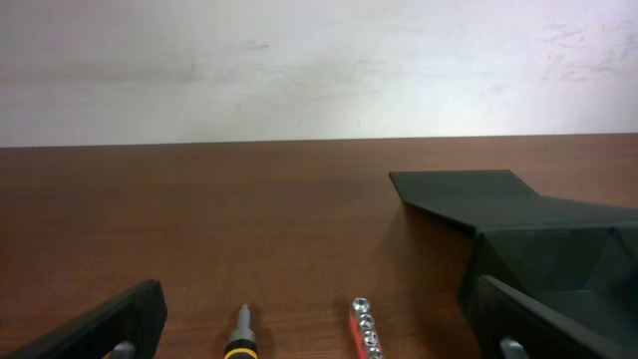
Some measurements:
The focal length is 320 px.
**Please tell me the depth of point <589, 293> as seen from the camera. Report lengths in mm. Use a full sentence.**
From the lens, point <589, 293> is about 314 mm away.

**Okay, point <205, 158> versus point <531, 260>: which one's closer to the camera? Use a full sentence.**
Of point <205, 158> and point <531, 260>, nearest the camera position is point <531, 260>.

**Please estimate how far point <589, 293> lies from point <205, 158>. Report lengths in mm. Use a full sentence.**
The estimated distance from point <205, 158> to point <589, 293> is 562 mm.

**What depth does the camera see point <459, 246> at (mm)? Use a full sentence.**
Point <459, 246> appears at a camera distance of 382 mm.

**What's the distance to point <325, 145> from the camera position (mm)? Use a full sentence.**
The scene depth at point <325, 145> is 635 mm.

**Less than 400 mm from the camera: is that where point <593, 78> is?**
no

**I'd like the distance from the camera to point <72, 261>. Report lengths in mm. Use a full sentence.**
The scene depth at point <72, 261> is 352 mm.

